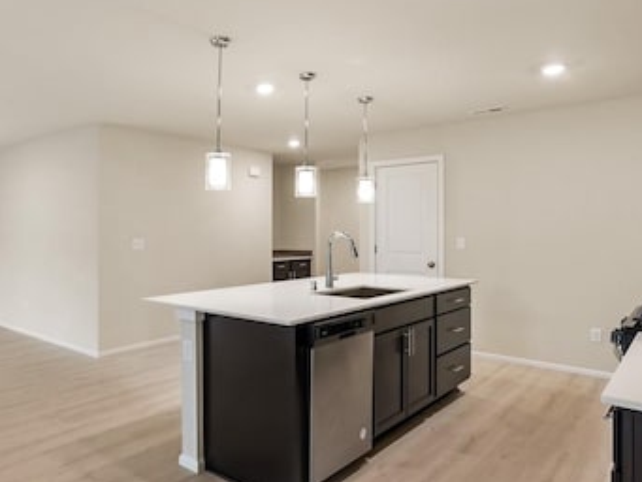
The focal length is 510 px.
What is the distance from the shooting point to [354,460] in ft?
9.94

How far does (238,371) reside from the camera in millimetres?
2711

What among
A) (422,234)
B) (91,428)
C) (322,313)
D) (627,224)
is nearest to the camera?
(322,313)

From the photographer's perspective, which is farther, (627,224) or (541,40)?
(627,224)

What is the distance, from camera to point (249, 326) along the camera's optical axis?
2653 millimetres

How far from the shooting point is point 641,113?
16.5ft

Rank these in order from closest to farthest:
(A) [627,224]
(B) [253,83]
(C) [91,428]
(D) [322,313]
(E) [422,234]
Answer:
(D) [322,313]
(C) [91,428]
(B) [253,83]
(A) [627,224]
(E) [422,234]

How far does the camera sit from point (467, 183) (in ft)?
18.8

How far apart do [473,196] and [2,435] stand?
4785mm

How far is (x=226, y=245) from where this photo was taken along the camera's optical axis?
21.8 ft

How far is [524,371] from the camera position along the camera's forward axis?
17.3ft

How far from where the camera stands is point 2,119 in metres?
4.70

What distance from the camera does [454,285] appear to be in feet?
13.8

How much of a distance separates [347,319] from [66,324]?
3.99 m

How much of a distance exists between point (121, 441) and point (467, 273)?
154 inches

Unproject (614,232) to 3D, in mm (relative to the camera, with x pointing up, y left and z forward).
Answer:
(83, -2438, 5126)

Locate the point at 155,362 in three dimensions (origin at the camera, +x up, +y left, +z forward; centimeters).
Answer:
(-123, 169, 497)

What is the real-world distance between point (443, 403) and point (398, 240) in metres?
2.29

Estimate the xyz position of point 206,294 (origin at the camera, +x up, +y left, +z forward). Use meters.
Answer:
(-0.34, 0.74, 3.17)

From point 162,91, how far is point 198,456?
276cm

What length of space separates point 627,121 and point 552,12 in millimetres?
2496

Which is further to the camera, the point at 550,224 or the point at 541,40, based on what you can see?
the point at 550,224

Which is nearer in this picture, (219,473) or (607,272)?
(219,473)
